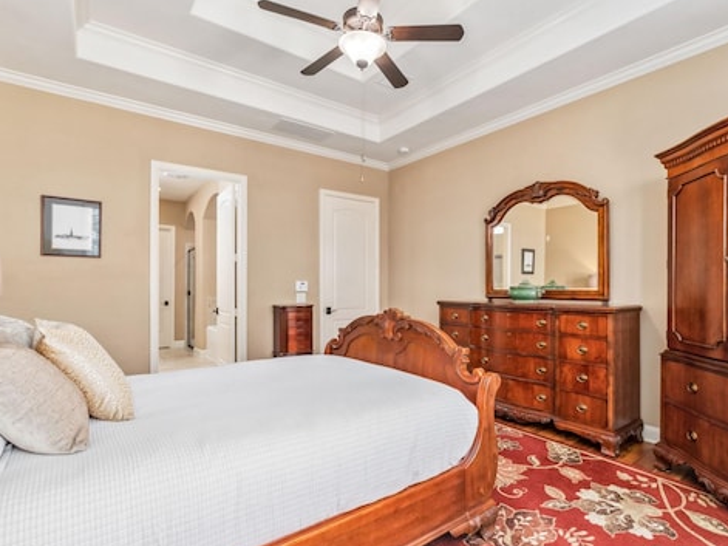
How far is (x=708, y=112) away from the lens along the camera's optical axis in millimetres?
2668

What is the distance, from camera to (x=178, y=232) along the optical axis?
312 inches

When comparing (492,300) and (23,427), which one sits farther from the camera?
(492,300)

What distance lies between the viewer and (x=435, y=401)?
1683mm

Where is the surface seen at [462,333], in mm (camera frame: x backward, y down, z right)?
(-3788, 573, 942)

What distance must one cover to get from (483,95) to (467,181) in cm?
109

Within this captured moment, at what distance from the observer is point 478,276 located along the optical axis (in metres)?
4.33

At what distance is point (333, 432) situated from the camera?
141 cm

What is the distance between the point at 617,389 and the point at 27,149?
484cm

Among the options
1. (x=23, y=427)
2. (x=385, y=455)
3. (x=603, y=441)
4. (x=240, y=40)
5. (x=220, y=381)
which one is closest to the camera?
(x=23, y=427)

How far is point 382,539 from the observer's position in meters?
1.49

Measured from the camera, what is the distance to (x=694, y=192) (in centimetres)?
228

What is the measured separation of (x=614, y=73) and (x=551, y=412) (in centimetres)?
267

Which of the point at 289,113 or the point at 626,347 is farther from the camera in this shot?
the point at 289,113

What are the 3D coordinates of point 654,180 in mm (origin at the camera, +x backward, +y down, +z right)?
(-2923, -679, 2154)

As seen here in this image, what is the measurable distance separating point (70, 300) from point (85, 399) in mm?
2660

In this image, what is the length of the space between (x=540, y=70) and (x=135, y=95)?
3.37 m

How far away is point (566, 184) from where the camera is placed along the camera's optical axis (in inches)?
136

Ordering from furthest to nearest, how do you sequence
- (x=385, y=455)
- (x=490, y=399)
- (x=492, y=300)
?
(x=492, y=300)
(x=490, y=399)
(x=385, y=455)

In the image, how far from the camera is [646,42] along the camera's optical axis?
2.75 meters

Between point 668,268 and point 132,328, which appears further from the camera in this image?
point 132,328

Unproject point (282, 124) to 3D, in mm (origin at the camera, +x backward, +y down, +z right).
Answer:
(-4326, -1482, -799)

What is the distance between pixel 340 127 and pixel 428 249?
1694mm
